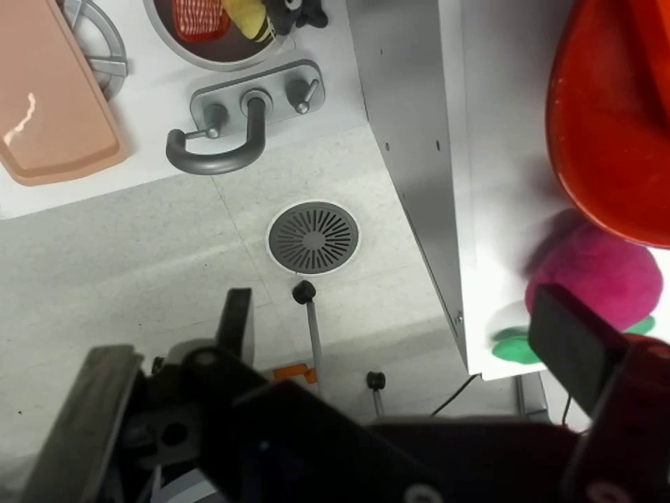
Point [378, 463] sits 8 centimeters from the camera.
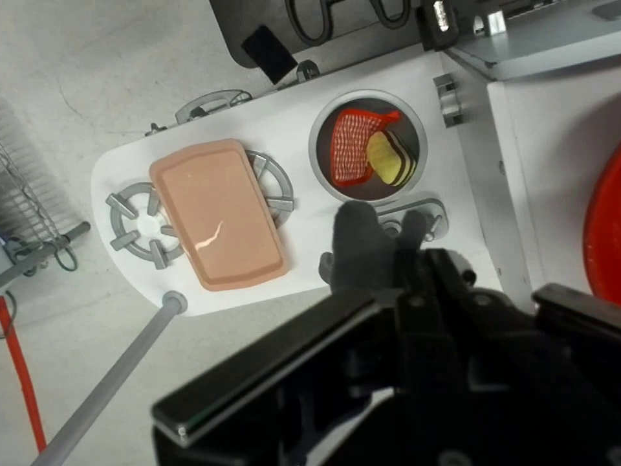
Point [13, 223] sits 138 centimeters from the camera.
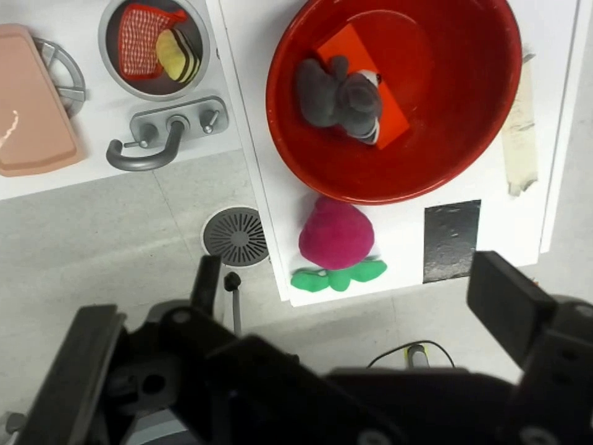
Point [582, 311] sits 12 centimeters from the camera.
